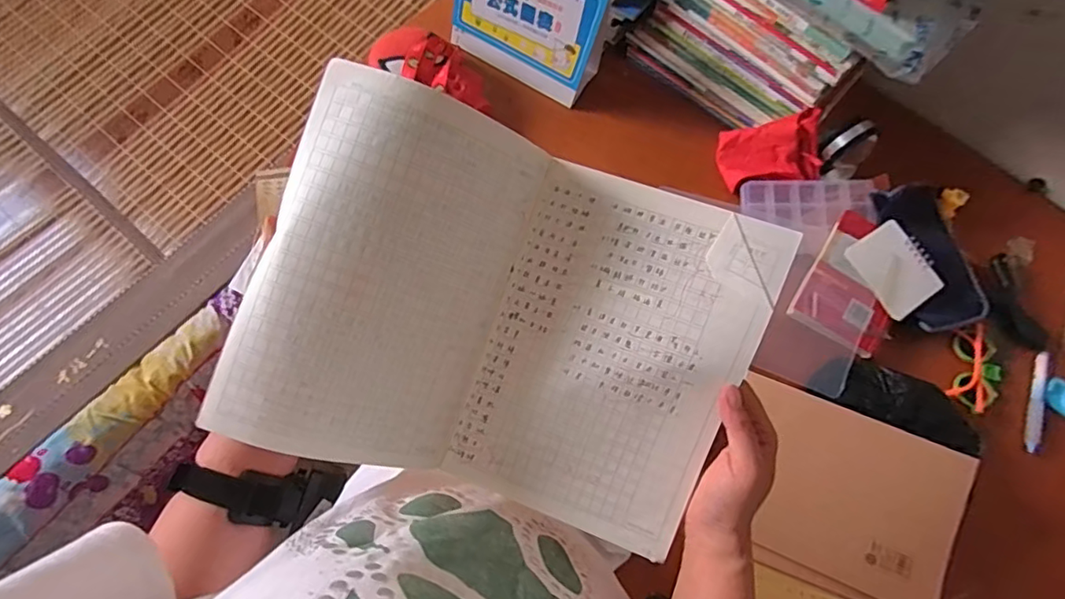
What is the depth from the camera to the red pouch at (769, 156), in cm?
71.9
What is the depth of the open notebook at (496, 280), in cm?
39.7
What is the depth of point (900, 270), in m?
0.67
